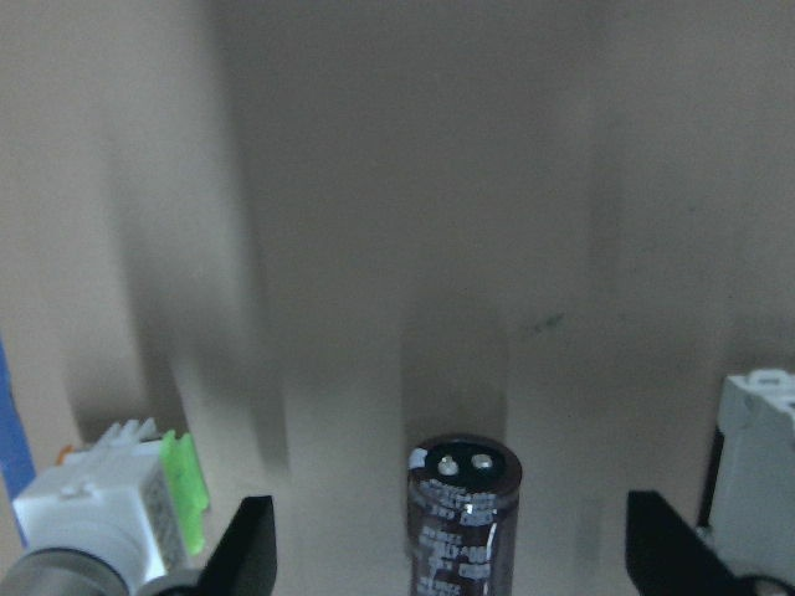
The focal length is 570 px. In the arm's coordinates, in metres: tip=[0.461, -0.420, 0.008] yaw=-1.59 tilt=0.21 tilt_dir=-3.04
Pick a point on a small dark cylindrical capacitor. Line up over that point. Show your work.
Small dark cylindrical capacitor: at (465, 477)
Where the gripper would land: (445, 506)
Offset right in the picture ≈ 0.005 m
Offset up in the picture ≈ 0.013 m
Picture right, in the arm's axes = (cos(yaw), sin(yaw)) = (cos(-1.59), sin(-1.59)) = (-0.019, -1.000)
Picture up, in the arm's axes = (-sin(yaw), cos(yaw)) = (1.000, -0.019)
Move = offset right × picture right + offset up × picture up = 0.005 × (-0.019, -1.000) + 0.013 × (1.000, -0.019) = (0.013, -0.005) m
Target = tip + move = (0.461, -0.420) + (0.013, -0.005) = (0.474, -0.425) m
Length of the move = √(0.013² + (-0.005)²) = 0.014 m
Already lined up (within 0.02 m)? 0.014 < 0.02, so yes
